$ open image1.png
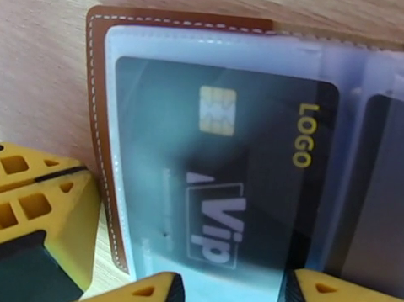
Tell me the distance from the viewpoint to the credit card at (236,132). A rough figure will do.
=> 8 cm
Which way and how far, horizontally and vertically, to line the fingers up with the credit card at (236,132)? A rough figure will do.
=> 0 cm left, 4 cm up
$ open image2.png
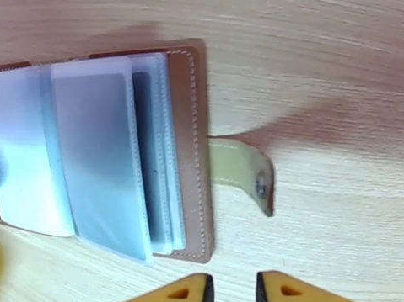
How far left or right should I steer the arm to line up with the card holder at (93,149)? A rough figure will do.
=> 7 cm left
